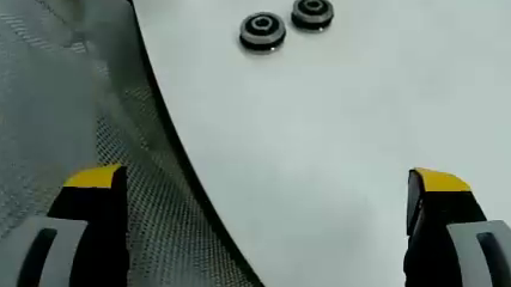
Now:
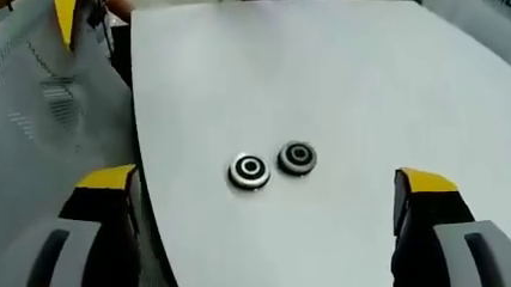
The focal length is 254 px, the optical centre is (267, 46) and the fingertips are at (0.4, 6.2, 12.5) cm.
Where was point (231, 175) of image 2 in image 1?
[242, 35]
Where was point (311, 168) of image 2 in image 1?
[329, 18]
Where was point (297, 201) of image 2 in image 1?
[315, 57]
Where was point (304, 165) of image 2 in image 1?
[320, 15]
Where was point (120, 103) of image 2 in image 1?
[121, 19]
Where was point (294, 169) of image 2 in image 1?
[310, 21]
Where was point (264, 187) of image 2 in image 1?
[279, 45]
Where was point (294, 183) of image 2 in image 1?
[312, 37]
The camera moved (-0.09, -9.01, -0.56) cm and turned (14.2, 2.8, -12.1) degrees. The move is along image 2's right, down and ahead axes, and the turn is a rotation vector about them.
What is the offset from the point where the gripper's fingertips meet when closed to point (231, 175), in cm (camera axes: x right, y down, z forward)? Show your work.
In image 1: (242, 35)
Lens distortion: too large to triangulate
Depth by eye: about 23.7 cm
Right of the camera: about -3.8 cm
Down from the camera: about 13.4 cm
Offset = (right, down, depth) - fingertips = (-3.8, 13.4, 23.7) - (0.4, 6.2, 12.5) = (-4.2, 7.2, 11.2) cm
Between the fingers? no
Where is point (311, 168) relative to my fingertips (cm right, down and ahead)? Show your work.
In image 1: (329, 18)
Lens distortion: too large to triangulate
Depth by eye: about 25.5 cm
Right of the camera: about 4.8 cm
Down from the camera: about 13.5 cm
Offset = (right, down, depth) - fingertips = (4.8, 13.5, 25.5) - (0.4, 6.2, 12.5) = (4.4, 7.3, 13.0) cm
Between the fingers? no
